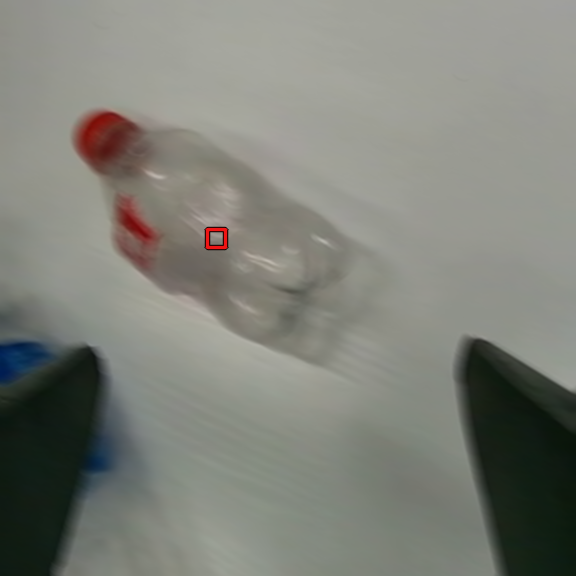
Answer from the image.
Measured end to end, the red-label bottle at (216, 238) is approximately 0.154 m.
